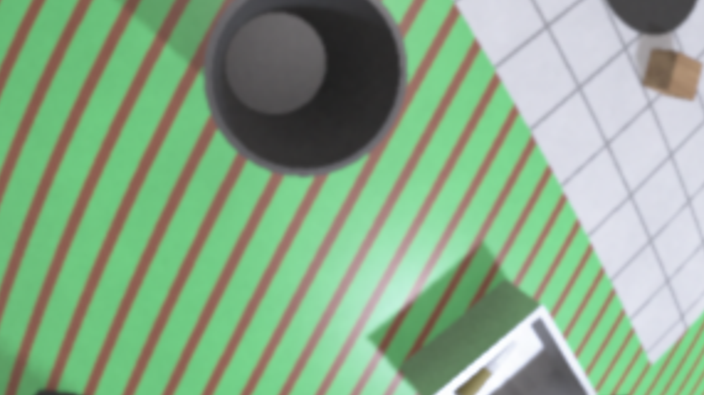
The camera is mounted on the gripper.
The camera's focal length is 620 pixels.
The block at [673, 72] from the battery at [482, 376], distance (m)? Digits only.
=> 0.221
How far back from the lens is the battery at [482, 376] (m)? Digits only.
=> 0.361
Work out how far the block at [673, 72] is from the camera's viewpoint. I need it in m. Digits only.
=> 0.335
